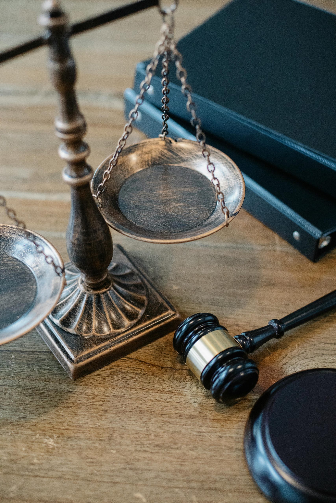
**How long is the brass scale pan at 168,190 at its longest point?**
10.9 centimetres.

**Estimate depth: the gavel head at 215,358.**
51.1 centimetres.

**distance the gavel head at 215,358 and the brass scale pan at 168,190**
12.9 centimetres.

